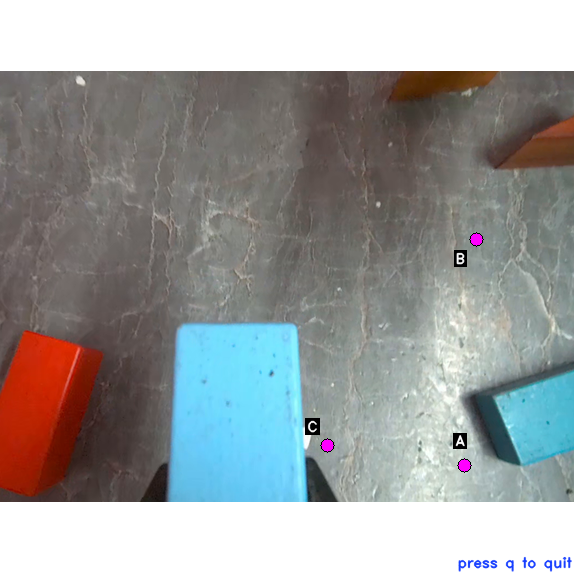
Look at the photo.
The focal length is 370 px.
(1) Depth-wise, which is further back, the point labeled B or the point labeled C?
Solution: The point labeled B
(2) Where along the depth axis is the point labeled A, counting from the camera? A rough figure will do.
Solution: ~194 millimeters
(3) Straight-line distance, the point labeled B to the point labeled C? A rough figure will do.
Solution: ~134 millimeters
